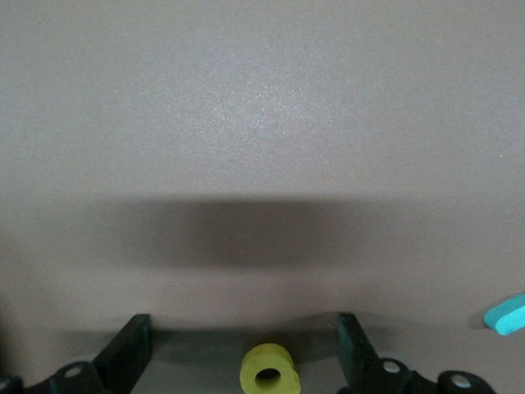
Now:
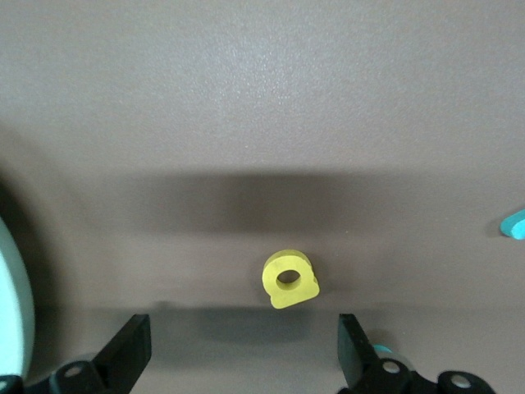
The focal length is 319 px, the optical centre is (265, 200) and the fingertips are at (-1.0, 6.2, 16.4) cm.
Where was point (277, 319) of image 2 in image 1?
out of view
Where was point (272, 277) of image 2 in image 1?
[251, 377]
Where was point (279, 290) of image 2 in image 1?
[257, 391]
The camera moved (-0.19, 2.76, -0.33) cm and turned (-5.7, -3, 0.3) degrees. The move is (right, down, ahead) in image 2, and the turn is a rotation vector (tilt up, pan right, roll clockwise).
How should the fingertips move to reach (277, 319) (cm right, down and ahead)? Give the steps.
Match in image 1: out of view, so can't triangulate
Estimated depth ≈ 16.3 cm
Right of the camera = (x − centre x) × depth ÷ focal length = (277 − 265) × 16.3 ÷ 319 = 0.6 cm
Down from the camera = (y − centre y) × depth ÷ focal length = (319 − 200) × 16.3 ÷ 319 = 6.1 cm
Offset = (right, down, depth) − fingertips = (0.6, 6.1, 16.3) − (-1.0, 6.2, 16.4) = (1.6, -0.1, -0.1) cm
Would closing now pinch that exact spot? yes
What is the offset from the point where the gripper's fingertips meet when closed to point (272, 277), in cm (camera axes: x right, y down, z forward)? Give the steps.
Match in image 1: (251, 377)
Lens distortion: small
Corrected for the turn = (251, 377) rotated by (5.7, 3, -0.3) degrees = (269, 337)
Parallax in y = 337 − 277 = 60 px
Pixels from centre = 337 − 200 = 137 px
Depth = (focal length × move down − pixels from centre × move ahead) ÷ parallax = (319 × 2.76 − 137 × (-0.33)) ÷ 60 = (880.44 − (-45.21)) ÷ 60 = 925.65 ÷ 60 = 15.4 cm
Right of the camera = (x − centre x) × depth ÷ focal length = (272 − 265) × 15.4 ÷ 319 = 0.3 cm
Down from the camera = (y − centre y) × depth ÷ focal length = (277 − 200) × 15.4 ÷ 319 = 3.7 cm
Offset = (right, down, depth) − fingertips = (0.3, 3.7, 15.4) − (-1.0, 6.2, 16.4) = (1.3, -2.5, -1.0) cm
Would closing now pinch that exact spot? no
